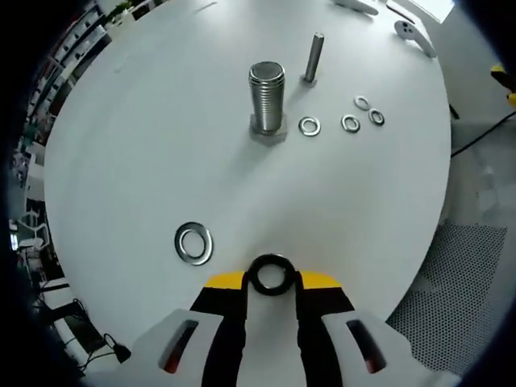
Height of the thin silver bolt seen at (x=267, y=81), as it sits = 6.6 centimetres
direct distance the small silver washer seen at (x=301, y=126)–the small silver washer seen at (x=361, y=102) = 7.8 centimetres
